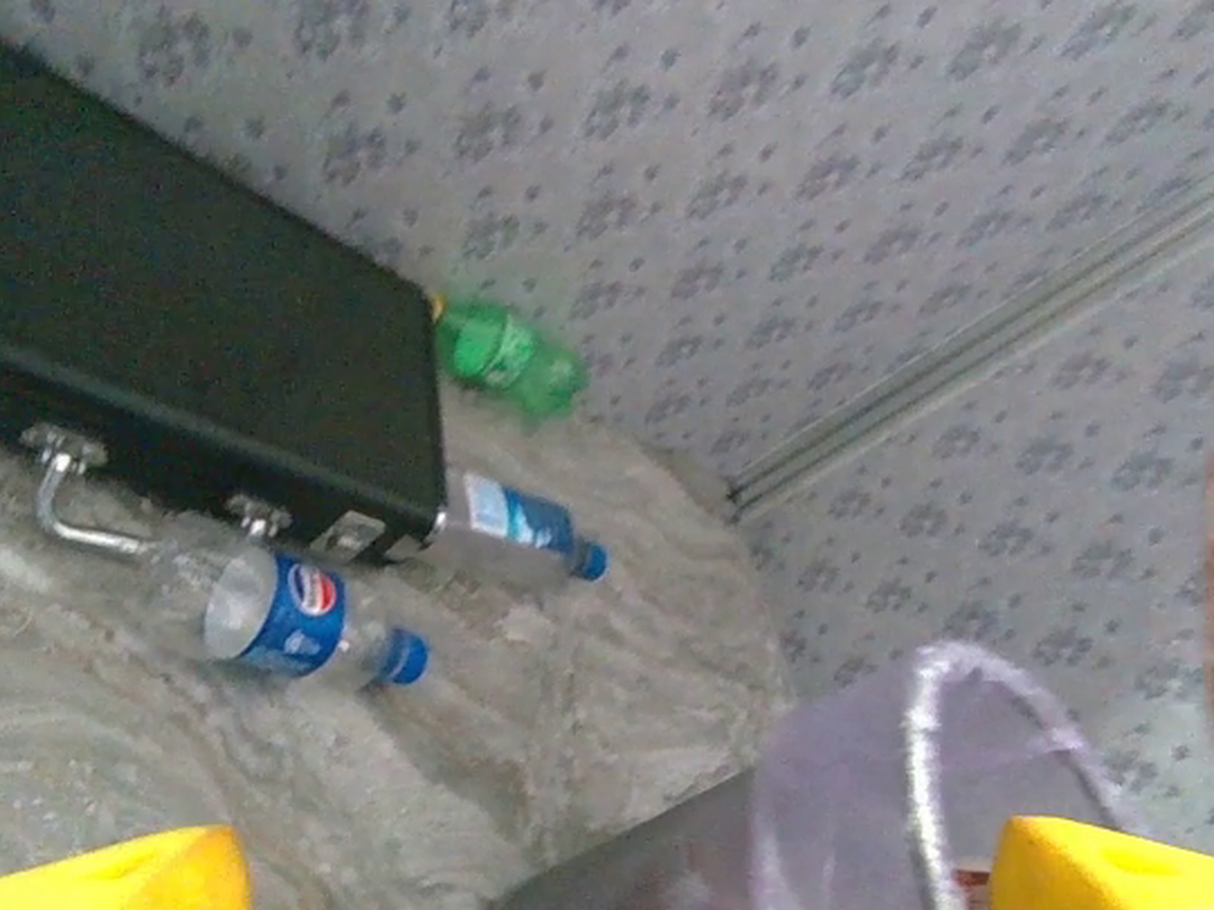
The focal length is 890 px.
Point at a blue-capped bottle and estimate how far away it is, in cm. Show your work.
Position in the image: (234, 601)
Endpoints: (262, 669), (307, 563)
Span in pixels = √((307 - 262)² + (669 - 563)²) = 115 px
Real span ≈ 5.4 cm
Depth = focal length · real span / span in pixels = 890 · 5.4 / 115 = 41.8 cm
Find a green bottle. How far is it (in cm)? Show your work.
Position in the image: (488, 349)
Endpoints: (485, 388), (521, 321)
Span in pixels = √((521 - 485)² + (388 - 321)²) = 76 px
Real span ≈ 5.9 cm
Depth = focal length · real span / span in pixels = 890 · 5.9 / 76 = 69.1 cm
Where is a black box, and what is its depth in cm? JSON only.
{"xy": [79, 279], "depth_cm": 40.4}
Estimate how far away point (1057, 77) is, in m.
0.643
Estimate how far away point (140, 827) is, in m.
0.373
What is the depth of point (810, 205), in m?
0.697
